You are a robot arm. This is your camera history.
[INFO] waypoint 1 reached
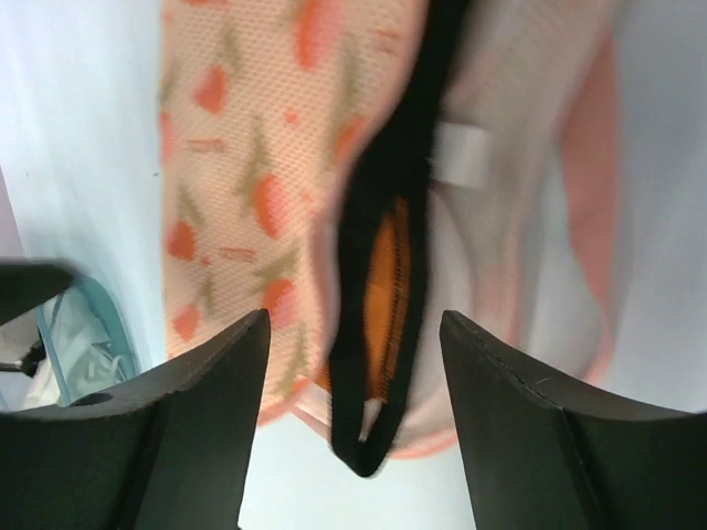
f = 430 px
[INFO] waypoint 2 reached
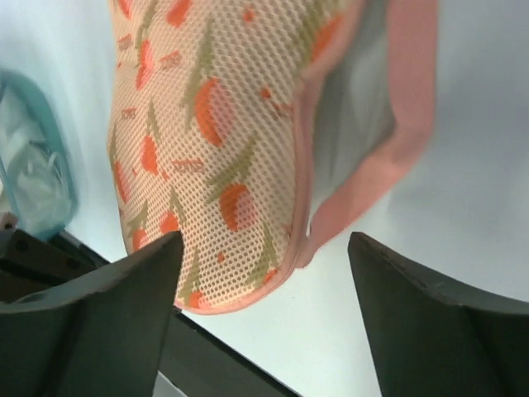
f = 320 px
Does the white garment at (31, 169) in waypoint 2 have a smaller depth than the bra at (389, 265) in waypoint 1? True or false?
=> False.
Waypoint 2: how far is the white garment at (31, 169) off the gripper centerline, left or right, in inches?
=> 12.2 inches left.
